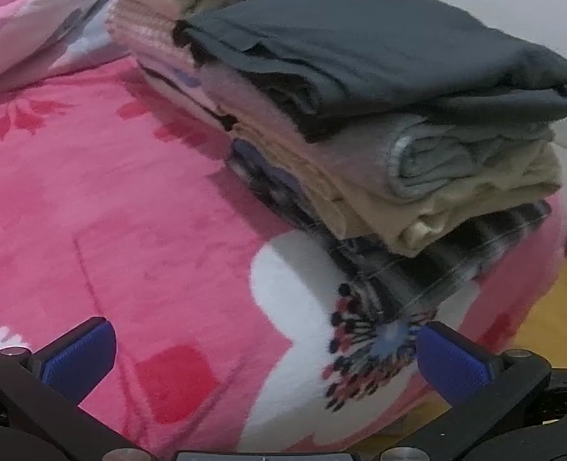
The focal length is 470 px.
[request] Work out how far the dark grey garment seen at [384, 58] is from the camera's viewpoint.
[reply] Around 23.1 centimeters.
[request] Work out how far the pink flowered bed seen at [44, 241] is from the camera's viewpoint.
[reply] Around 32.8 centimeters.
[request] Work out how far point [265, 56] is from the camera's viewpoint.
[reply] Around 25.2 centimeters.
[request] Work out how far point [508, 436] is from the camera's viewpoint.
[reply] Around 6.5 centimeters.
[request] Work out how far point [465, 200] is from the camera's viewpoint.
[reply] Around 27.4 centimeters.
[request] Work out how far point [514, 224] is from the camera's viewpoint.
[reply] Around 37.1 centimeters.
